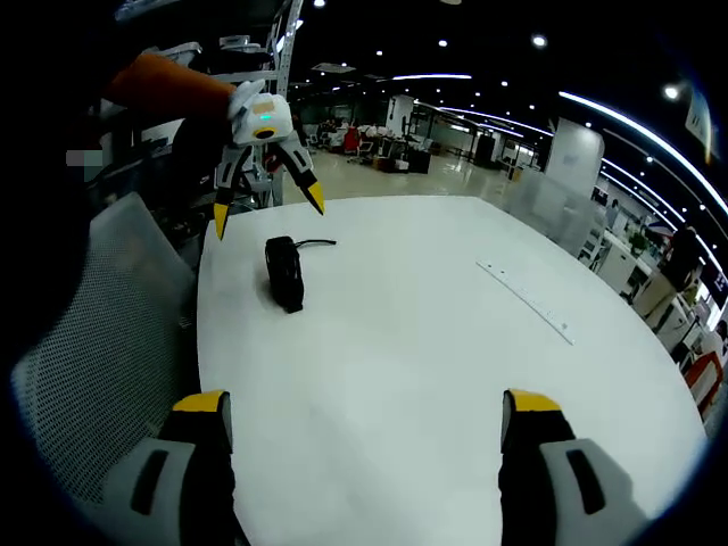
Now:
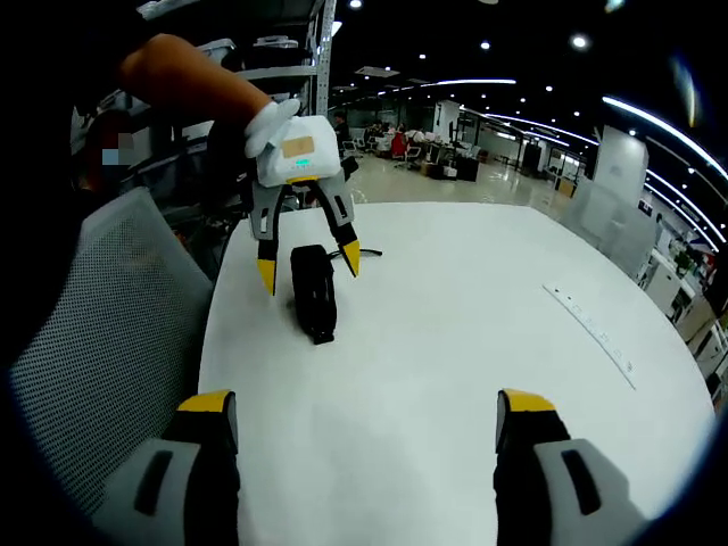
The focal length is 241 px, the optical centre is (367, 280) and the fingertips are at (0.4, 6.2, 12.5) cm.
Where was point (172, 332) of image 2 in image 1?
[161, 324]
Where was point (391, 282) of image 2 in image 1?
[350, 269]
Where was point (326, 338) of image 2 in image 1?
[297, 308]
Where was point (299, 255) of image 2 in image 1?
[274, 243]
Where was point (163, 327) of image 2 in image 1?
[152, 319]
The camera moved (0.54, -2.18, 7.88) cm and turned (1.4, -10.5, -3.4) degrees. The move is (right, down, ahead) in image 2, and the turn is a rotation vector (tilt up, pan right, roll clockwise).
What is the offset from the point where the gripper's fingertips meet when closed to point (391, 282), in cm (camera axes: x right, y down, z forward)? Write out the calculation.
Match in image 1: (350, 269)
Lens distortion: small
Corrected for the turn = (350, 269) rotated by (-1.4, 10.5, 3.4) degrees = (395, 275)
Parallax in y = 275 - 282 = -7 px, too small to triangulate
Estimated depth ≈ 37.1 cm
Right of the camera = (x - centre x) · depth / focal length = (391 - 367) · 37.1 / 241 = 3.7 cm
Down from the camera = (y - centre y) · depth / focal length = (282 - 280) · 37.1 / 241 = 0.3 cm
From the fingertips = (right, down, depth) - fingertips = (3.7, 0.3, 37.1) - (0.4, 6.2, 12.5) = (3.3, -5.9, 24.6) cm
Between the fingers? no
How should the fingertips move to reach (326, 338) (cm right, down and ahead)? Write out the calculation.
Match in image 1: (297, 308)
Lens distortion: small
Corrected for the turn = (297, 308) rotated by (-1.4, 10.5, 3.4) degrees = (341, 310)
Parallax in y = 310 - 338 = -28 px
Pixels from centre = 310 - 280 = 30 px
Depth = (focal length · move down - pixels from centre · move ahead) / parallax = (241 · (-2.18) - 30 · 7.88) / (-28) = (-525.38 - 236.4) / (-28) = -761.78 / (-28) = 27.2 cm
Right of the camera ≈ -4.7 cm
Down from the camera ≈ 6.9 cm
From the fingertips = (right, down, depth) - fingertips = (-4.7, 6.9, 27.2) - (0.4, 6.2, 12.5) = (-5.1, 0.7, 14.7) cm
Between the fingers? no
